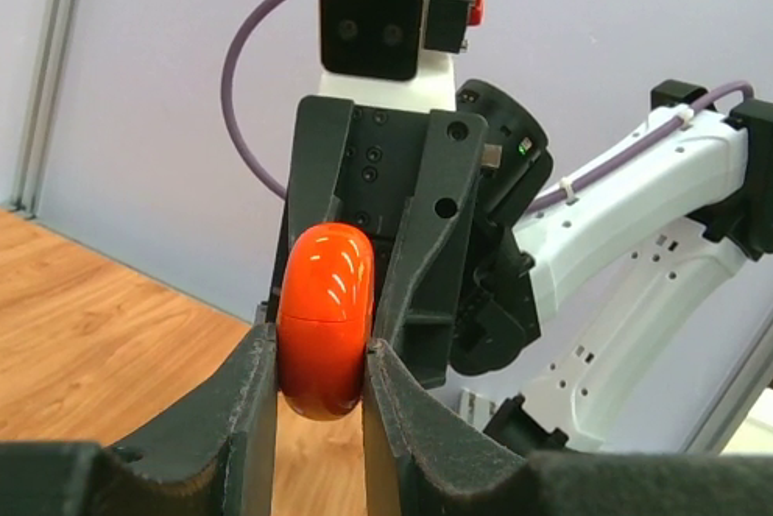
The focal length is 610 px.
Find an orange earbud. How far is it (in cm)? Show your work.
Location: (324, 303)
Opposite edges: (314, 418), (334, 223)
Apparent size = sqrt((334 - 314)^2 + (418 - 223)^2) = 196 px
Actual size ≈ 4.5 cm
Distance from the camera = focal length * actual size / apparent size = 610 * 4.5 / 196 = 14.0 cm
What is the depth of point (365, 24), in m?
0.24
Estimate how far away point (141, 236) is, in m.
0.93
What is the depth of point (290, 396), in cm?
13.6
